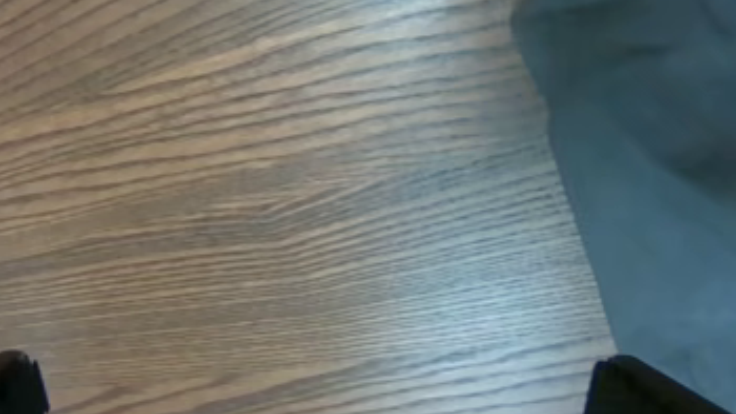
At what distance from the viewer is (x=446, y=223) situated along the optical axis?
29.9cm

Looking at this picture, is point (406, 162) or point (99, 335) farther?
point (99, 335)

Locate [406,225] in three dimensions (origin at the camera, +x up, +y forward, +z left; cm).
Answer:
(-0.8, 30.4, -1.6)

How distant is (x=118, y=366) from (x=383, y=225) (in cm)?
18.9

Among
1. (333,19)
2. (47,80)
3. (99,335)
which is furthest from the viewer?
(99,335)

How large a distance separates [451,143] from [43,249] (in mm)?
232

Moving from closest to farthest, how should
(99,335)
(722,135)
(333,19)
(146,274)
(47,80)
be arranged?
(722,135)
(333,19)
(47,80)
(146,274)
(99,335)

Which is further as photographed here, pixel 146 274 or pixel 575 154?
pixel 146 274

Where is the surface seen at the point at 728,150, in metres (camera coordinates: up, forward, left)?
(0.019, 0.235, -0.120)

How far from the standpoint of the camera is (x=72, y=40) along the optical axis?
0.992 feet

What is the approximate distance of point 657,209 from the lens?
0.253 meters

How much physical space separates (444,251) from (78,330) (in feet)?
0.720

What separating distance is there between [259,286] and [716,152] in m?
0.207

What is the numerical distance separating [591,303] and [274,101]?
0.160 meters

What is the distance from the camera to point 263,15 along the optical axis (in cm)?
27.6

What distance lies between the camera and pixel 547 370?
32.0cm

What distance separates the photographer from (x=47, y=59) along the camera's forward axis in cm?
31.0

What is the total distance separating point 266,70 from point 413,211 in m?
0.088

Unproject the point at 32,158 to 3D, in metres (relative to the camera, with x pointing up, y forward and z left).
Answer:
(0.025, 0.339, 0.173)

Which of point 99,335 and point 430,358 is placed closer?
point 430,358

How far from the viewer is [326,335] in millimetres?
342

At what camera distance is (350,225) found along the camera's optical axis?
12.25 inches

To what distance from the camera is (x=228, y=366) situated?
14.46 inches
